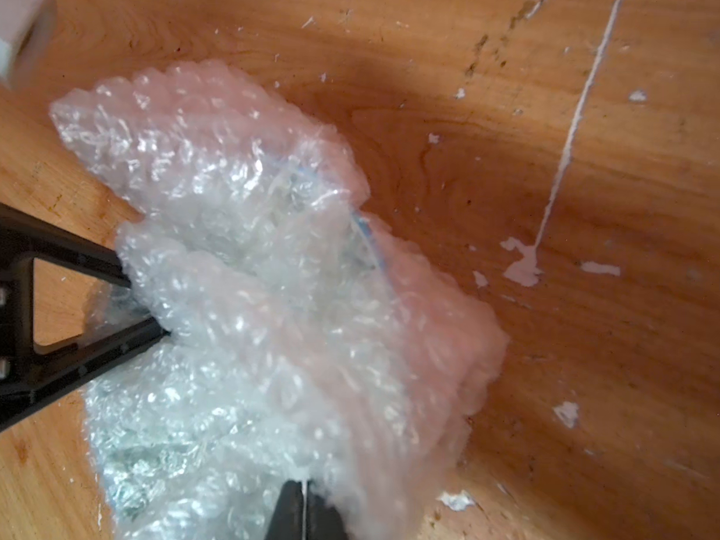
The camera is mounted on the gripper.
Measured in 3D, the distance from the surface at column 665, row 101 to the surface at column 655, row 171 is 2.1 centimetres.
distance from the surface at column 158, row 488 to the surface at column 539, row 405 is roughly 12.9 centimetres
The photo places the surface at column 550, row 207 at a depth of 14.0 centimetres.
